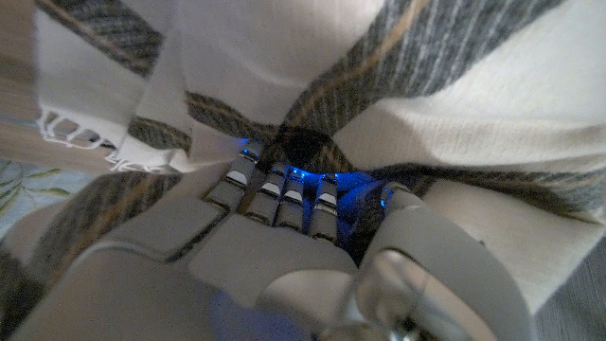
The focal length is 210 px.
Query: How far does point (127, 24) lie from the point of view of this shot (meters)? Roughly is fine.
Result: Its depth is about 0.09 m.
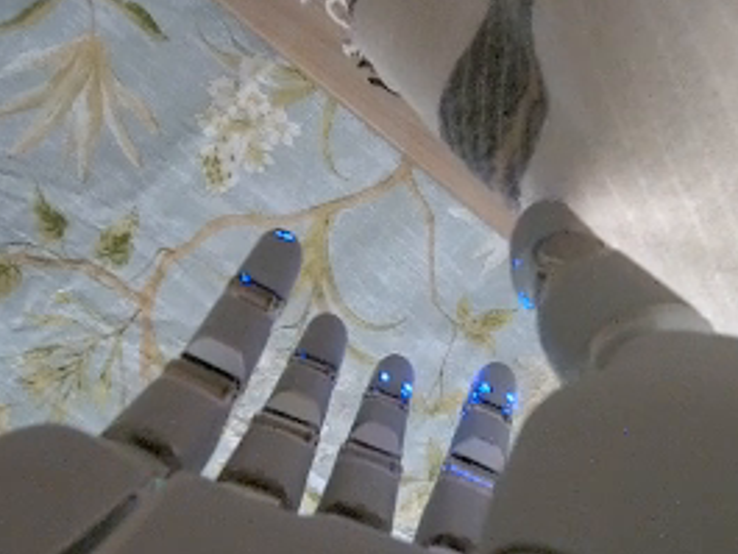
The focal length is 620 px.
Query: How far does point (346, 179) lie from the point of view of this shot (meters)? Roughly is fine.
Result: Its depth is about 0.53 m.
